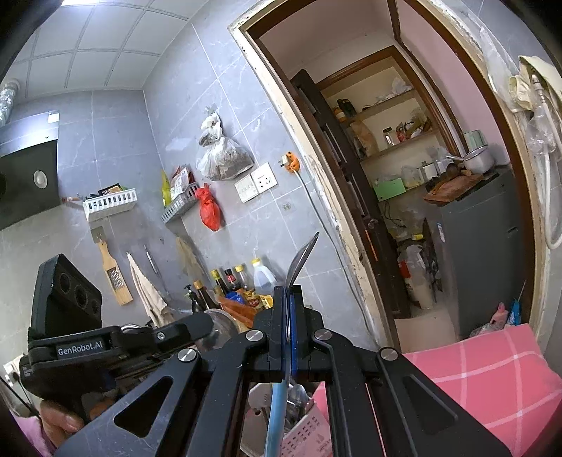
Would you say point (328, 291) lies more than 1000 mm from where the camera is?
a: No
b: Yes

a

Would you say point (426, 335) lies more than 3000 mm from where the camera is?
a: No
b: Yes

a

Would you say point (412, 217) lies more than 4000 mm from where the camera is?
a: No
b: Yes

a

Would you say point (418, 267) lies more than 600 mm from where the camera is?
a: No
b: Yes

b

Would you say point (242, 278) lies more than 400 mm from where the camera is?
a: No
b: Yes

b

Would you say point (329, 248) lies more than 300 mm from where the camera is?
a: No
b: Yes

b

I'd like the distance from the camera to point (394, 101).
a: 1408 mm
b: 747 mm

a

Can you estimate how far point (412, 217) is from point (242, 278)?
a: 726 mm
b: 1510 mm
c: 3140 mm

b

